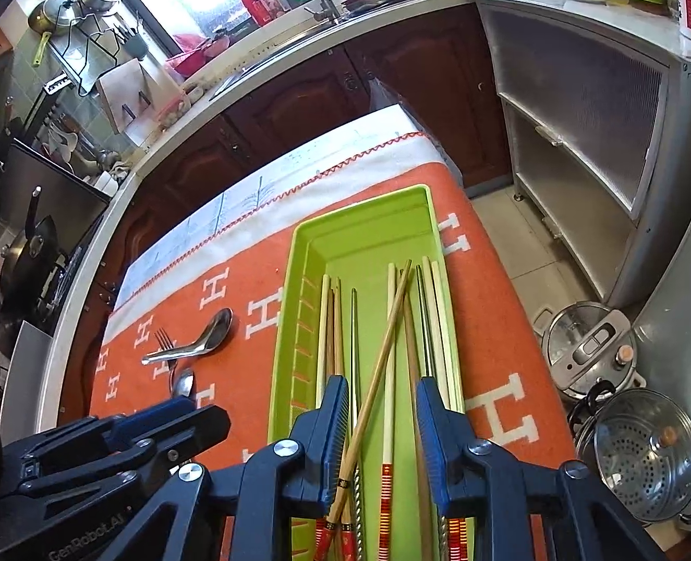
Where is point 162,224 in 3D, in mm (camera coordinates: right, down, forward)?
(-593, -191, 906)

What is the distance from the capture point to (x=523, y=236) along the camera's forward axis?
3.010 feet

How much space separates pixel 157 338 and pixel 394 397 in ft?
1.156

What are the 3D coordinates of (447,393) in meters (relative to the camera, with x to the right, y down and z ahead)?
(0.062, 0.069, 0.179)

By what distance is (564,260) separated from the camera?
2.620 feet

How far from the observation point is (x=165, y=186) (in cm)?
88.8

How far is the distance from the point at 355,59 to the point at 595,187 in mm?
662

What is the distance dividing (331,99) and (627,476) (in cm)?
114.5

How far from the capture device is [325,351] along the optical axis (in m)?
0.241

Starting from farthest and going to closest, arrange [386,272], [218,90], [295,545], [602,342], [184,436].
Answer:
[218,90] > [602,342] > [386,272] > [295,545] > [184,436]

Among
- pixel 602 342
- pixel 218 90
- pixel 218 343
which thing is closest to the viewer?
pixel 218 343

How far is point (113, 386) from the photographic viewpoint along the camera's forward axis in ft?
1.311

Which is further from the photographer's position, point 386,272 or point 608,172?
point 608,172

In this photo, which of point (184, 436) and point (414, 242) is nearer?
point (184, 436)

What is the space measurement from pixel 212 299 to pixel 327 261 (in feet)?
0.541

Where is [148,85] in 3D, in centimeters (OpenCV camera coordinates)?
(-82.1, -80.9, 94.2)

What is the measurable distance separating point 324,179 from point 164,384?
0.322 meters

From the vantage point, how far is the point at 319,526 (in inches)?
6.46

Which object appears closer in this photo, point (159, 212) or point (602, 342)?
point (602, 342)

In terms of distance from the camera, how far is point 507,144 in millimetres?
932

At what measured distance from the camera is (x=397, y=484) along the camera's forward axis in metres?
0.166

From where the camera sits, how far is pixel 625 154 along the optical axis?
35.3 cm

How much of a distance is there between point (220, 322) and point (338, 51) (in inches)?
29.30
